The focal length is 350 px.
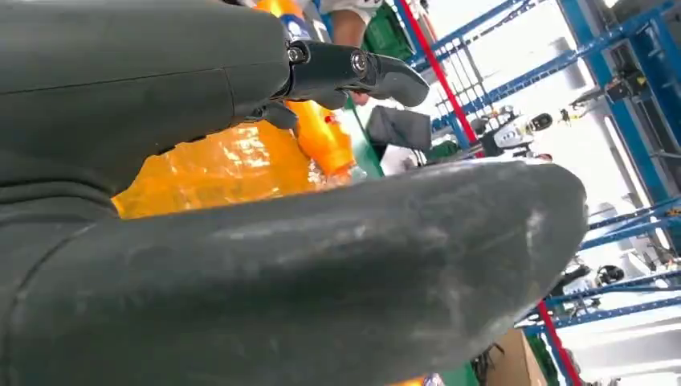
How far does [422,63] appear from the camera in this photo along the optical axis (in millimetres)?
2553

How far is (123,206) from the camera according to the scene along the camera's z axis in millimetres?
255
